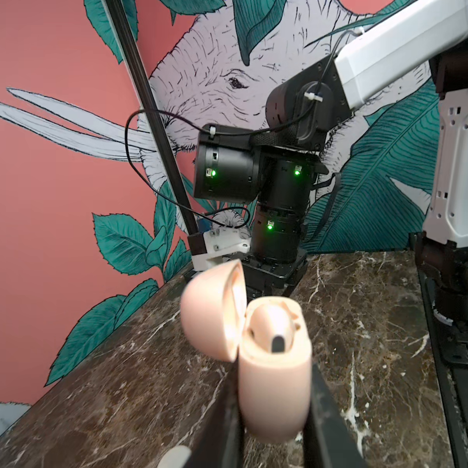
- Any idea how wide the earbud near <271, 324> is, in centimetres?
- Probably around 1.3 cm.
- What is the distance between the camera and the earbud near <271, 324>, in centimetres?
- Estimated at 7.2 cm.
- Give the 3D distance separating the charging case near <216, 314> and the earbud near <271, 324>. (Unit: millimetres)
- Around 17 mm, point to point.
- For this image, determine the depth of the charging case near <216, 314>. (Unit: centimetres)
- I'd say 7.8 cm.
